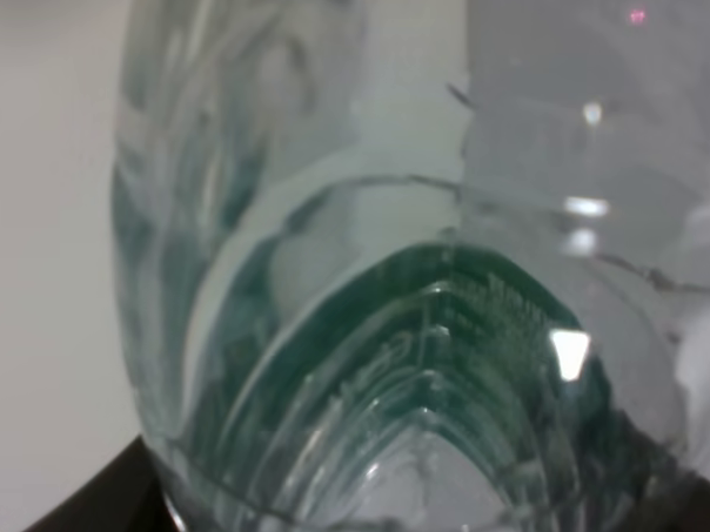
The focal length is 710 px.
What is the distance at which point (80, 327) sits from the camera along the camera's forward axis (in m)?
0.272

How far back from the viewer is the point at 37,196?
0.801 feet

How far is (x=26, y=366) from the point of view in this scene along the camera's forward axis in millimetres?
257

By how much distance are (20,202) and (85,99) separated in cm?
4.1

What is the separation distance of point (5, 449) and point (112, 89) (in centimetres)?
13.3

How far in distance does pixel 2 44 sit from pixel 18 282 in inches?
3.08

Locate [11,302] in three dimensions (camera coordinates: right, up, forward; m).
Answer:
(-0.116, -0.012, 0.246)

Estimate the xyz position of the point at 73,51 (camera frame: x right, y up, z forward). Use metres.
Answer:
(-0.093, 0.071, 0.240)

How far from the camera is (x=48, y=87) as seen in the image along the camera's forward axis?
0.236m

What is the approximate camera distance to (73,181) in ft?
0.833

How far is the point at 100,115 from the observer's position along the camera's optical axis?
256 millimetres

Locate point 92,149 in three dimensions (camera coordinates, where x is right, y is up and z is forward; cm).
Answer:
(-9.3, 4.1, 25.6)

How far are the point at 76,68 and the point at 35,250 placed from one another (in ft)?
0.208

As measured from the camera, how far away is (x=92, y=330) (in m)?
0.276

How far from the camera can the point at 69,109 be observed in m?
0.245

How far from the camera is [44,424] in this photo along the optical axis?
0.883ft

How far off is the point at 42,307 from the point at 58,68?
0.083 meters
